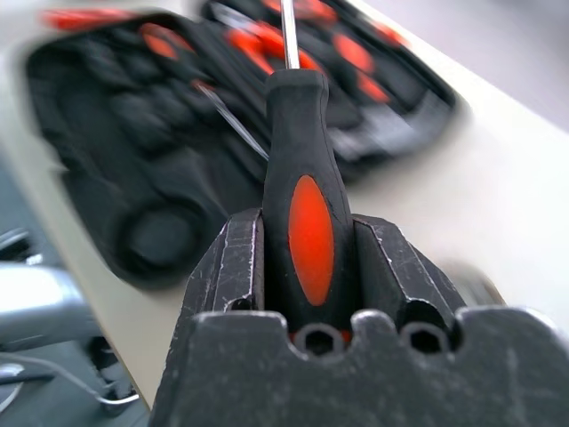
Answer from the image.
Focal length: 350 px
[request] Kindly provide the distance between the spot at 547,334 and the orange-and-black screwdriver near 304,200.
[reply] The distance is about 2.1 inches.
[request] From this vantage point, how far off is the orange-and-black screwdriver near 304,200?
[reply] Looks like 3.3 inches.
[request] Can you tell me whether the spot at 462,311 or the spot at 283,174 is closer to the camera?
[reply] The spot at 462,311 is in front.
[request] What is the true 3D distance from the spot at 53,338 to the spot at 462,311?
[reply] Roughly 19.2 inches in a straight line.
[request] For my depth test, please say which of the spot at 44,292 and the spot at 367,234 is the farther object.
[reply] My answer is the spot at 44,292.
